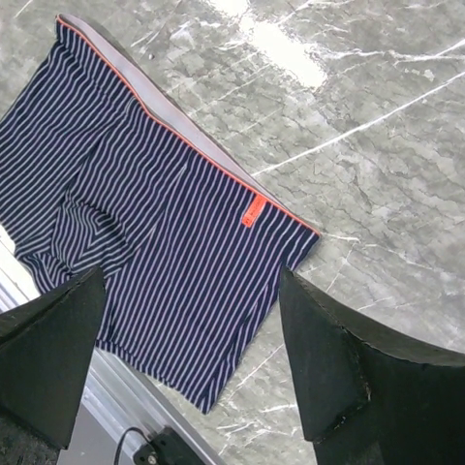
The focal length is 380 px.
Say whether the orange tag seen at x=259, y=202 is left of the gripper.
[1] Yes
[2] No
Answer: 2
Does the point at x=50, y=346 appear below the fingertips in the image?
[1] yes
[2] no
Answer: 1
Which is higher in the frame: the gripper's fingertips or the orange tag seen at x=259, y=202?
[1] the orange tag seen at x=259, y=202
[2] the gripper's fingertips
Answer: 1
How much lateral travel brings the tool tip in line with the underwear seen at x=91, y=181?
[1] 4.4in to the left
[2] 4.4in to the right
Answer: 1
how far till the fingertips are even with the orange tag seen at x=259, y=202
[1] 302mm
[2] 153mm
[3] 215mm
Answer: 2
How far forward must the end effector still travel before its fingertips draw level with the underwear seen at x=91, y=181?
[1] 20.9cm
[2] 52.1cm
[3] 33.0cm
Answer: 1
